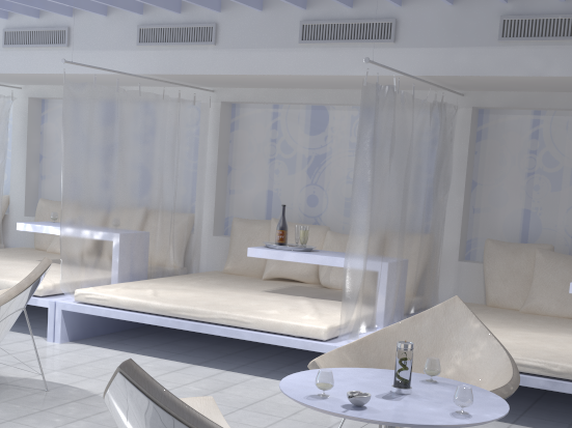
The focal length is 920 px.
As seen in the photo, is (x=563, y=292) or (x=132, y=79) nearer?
(x=563, y=292)

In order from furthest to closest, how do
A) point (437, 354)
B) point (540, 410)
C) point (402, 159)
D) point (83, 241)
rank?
point (83, 241) > point (402, 159) > point (540, 410) > point (437, 354)

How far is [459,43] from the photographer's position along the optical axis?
618cm

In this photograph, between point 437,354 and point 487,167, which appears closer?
point 437,354

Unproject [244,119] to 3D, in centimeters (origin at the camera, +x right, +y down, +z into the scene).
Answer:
(-37, -83, 824)

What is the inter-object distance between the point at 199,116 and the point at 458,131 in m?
2.21

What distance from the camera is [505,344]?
5334 mm

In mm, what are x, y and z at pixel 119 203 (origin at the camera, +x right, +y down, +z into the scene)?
(-1277, -80, 7033)

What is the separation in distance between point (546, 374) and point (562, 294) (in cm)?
180

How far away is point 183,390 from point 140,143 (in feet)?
8.27

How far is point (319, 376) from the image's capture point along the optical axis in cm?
321

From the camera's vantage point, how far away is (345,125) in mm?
7822

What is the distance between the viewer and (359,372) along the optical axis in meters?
3.67

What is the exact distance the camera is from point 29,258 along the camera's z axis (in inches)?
317

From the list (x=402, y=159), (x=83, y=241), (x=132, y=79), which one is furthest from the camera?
(x=132, y=79)

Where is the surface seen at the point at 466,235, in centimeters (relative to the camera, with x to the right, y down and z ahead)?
(142, 18, 737)

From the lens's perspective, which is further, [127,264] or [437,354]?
[127,264]

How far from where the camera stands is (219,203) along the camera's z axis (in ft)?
27.0

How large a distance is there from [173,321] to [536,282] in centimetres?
266

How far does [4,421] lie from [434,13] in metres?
3.79

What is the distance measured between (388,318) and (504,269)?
4.43ft

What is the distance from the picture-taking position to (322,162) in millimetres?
7916

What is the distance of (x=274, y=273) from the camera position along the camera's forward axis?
300 inches
